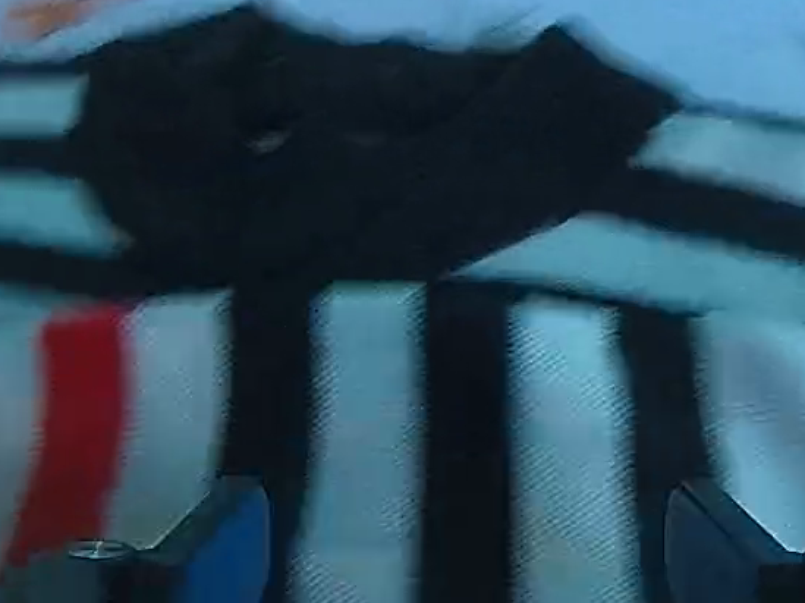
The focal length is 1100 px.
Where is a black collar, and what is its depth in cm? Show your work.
Location: (250, 147)
Endpoints: (79, 151), (647, 135)
Span in the image = sqrt((647 - 79)^2 + (151 - 135)^2) = 568 px
Real span: about 14.6 cm
Distance = focal length * real span / span in the image = 1100 * 14.6 / 568 = 28.3 cm
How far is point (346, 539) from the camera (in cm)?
17.9
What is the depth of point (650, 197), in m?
0.25
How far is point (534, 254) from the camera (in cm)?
23.7
